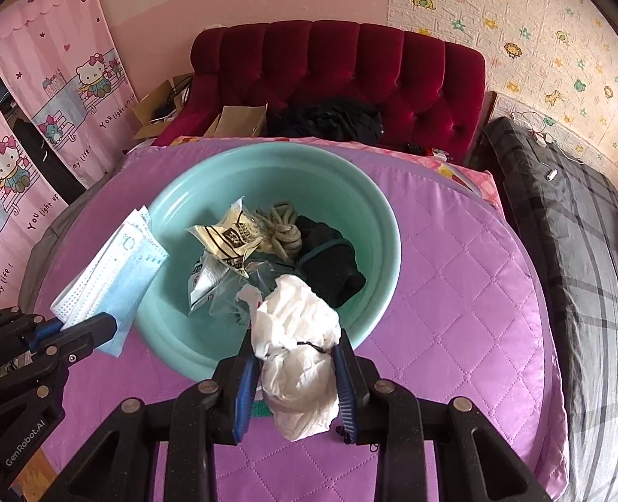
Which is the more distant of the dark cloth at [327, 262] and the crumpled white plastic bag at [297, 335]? dark cloth
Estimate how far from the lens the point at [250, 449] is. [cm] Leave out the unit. 21.2
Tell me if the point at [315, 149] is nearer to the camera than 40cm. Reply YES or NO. YES
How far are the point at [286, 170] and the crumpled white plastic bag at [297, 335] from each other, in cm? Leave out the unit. 25.5
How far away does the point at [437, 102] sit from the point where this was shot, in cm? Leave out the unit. 84.3
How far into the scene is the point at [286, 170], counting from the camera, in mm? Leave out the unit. 313
